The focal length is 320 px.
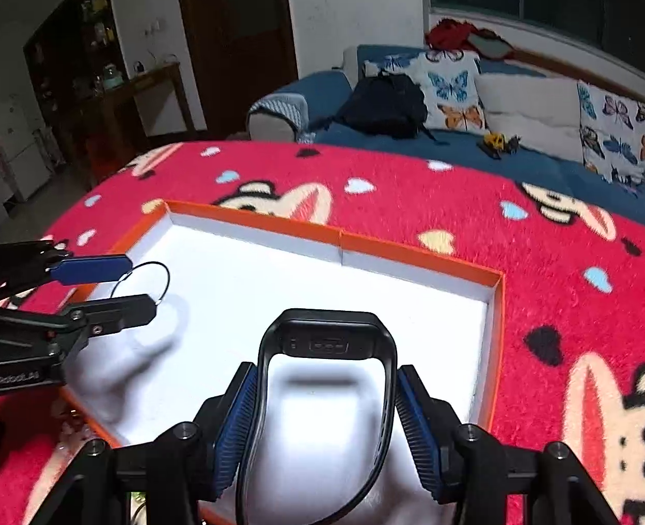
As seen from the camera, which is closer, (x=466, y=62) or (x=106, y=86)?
(x=466, y=62)

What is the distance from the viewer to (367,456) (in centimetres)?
13.9

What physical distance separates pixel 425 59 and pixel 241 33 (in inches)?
53.59

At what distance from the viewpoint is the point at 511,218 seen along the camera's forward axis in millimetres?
271

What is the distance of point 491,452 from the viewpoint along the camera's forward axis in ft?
0.19

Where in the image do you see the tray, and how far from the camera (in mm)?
[418,252], 204 mm

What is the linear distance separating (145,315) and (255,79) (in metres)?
2.33

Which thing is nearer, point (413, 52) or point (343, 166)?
point (343, 166)

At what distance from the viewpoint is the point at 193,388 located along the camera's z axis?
0.17 metres

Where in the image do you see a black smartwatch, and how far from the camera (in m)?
(328, 337), 0.129 m

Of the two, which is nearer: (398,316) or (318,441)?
(318,441)

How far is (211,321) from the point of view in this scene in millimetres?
210

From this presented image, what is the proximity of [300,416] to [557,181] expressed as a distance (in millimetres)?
1316

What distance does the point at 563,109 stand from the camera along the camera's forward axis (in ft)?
3.60

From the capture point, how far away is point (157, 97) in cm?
221.7

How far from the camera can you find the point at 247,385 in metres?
0.10

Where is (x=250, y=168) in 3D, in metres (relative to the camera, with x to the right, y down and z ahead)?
(-0.092, -0.121, 0.388)

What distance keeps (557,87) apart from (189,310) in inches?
69.74

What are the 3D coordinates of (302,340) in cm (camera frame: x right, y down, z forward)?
(-0.8, 3.3, 13.0)
